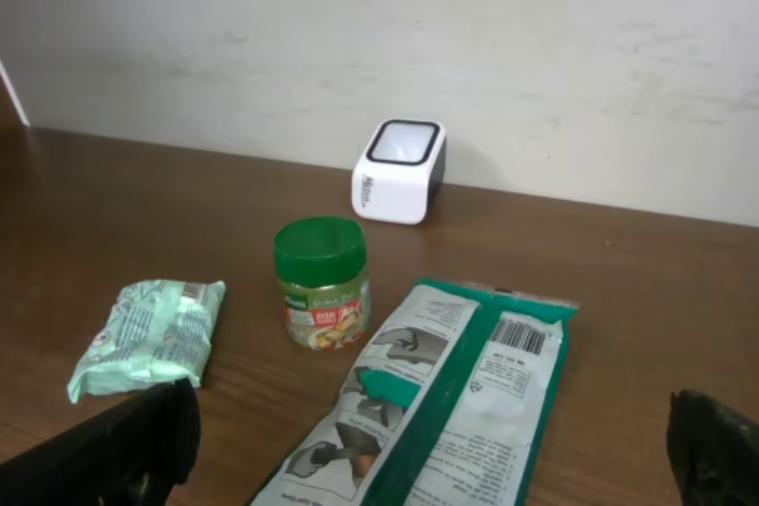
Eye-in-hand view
Query: lateral delta fingertips to the green package seen at (148, 349)
Result: Left: 18.3 cm
Query: lateral delta fingertips to the jar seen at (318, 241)
Result: Left: 7.5 cm
Query: how far is the jar in front of gripper along the direction its pointing
Result: 23.6 cm
Query: Distance from the jaw tips to the green package seen at (148, 349) along the approach axis?
Result: 18.4 cm
